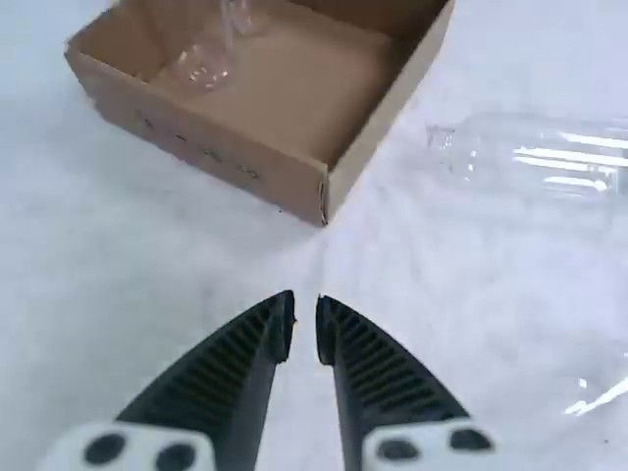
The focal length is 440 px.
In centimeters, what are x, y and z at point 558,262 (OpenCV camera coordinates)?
(12.6, 1.4, 23.7)

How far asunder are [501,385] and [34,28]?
1.217ft

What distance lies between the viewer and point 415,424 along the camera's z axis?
0.260 feet

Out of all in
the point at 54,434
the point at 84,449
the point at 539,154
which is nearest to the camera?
the point at 84,449

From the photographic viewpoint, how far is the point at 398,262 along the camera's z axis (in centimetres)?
23.3

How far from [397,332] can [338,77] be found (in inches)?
6.94

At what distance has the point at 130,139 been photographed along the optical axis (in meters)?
0.27

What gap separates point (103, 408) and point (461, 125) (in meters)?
0.25

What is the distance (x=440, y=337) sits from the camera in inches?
8.50

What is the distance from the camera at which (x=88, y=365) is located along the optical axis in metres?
0.21

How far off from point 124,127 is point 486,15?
266 mm

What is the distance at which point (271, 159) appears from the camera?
20.6 centimetres

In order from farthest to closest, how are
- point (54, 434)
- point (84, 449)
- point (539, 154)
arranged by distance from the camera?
point (539, 154) → point (54, 434) → point (84, 449)

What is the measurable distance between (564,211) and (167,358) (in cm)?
22.6

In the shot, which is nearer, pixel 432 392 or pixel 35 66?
pixel 432 392

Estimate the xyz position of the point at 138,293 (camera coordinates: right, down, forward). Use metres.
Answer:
(-0.093, 0.029, 0.224)

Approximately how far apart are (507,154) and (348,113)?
0.10 m

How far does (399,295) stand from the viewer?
0.23 m

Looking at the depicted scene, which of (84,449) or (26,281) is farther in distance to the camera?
(26,281)

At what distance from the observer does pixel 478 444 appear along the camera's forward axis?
0.07m

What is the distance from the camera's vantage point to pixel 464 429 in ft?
0.25

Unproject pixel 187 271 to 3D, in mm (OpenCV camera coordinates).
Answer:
(-70, 18, 230)
